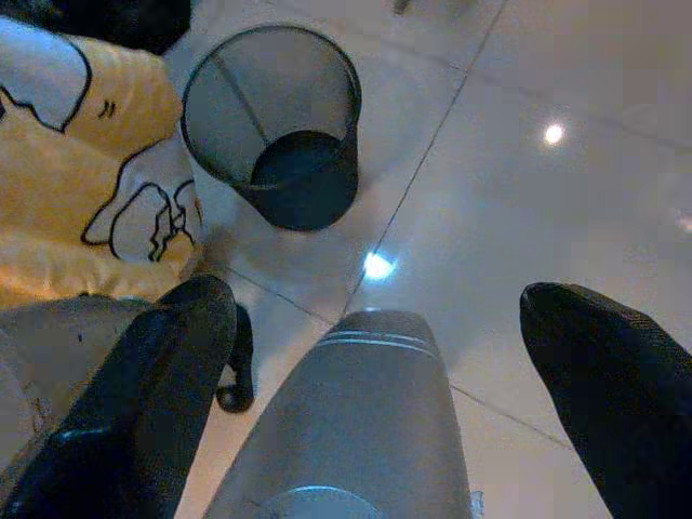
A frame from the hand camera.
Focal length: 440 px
Prompt: Estimate the camera's range to the bin at column 276, row 131. Tell me briefly.
Response: Maybe 73.9 centimetres.

Prompt: Estimate the camera's range to the point at column 336, row 502. Tell me briefly.
Response: Maybe 11.8 centimetres.

Prompt: Estimate the camera's range to the point at column 105, row 266. Tell me briefly.
Response: Maybe 40.1 centimetres.

